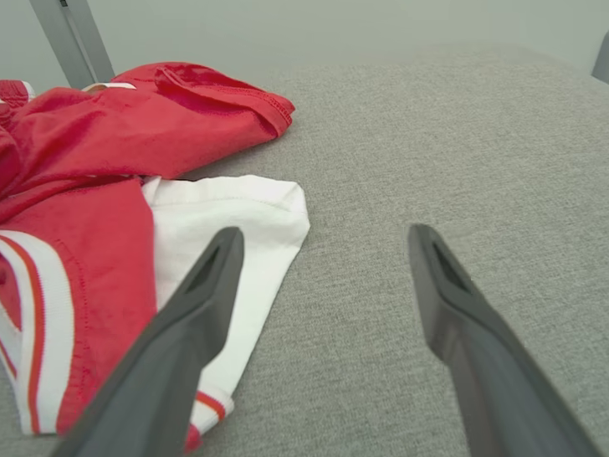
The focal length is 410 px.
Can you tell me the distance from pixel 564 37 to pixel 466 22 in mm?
217

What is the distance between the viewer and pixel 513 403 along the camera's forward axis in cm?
6.5

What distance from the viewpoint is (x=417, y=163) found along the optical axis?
261 mm

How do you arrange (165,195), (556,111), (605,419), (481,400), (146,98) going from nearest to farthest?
1. (481,400)
2. (605,419)
3. (165,195)
4. (146,98)
5. (556,111)

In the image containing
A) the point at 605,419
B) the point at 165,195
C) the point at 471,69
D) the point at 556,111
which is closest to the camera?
the point at 605,419

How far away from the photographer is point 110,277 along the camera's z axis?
0.17 meters

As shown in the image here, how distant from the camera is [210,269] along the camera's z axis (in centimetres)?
9.5

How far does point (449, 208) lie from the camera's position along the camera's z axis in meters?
0.23

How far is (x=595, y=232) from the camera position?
0.688ft

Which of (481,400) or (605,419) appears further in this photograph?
(605,419)

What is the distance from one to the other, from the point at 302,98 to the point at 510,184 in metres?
0.18

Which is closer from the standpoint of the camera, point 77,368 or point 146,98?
point 77,368

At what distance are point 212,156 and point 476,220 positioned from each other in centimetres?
15.7

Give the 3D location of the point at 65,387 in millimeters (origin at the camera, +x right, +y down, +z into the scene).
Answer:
(-87, 58, 154)

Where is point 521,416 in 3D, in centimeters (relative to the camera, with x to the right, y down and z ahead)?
(3.3, 2.8, 6.3)

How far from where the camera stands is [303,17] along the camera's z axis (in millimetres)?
663

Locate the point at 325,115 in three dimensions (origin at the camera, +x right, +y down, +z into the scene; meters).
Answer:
(0.017, -0.087, 0.316)

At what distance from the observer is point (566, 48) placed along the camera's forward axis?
77.8 centimetres

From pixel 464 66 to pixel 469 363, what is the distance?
374mm

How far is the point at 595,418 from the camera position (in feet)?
0.49

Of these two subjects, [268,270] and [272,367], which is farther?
[268,270]

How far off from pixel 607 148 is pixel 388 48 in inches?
20.91

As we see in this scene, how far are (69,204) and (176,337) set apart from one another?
0.16 metres
